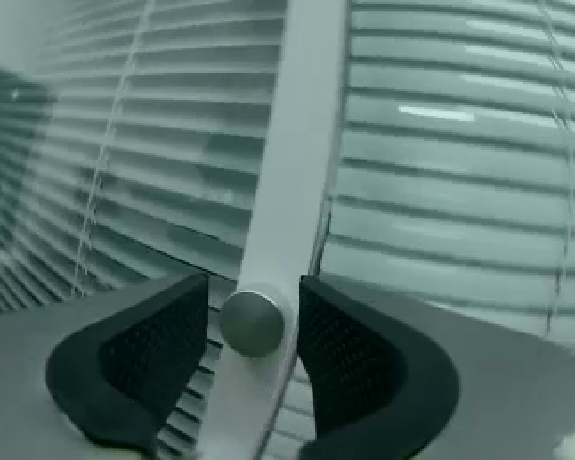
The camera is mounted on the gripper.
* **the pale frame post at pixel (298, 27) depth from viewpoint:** 11.1 centimetres.
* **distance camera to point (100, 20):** 18.9 centimetres.
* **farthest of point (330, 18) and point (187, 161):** Point (187, 161).
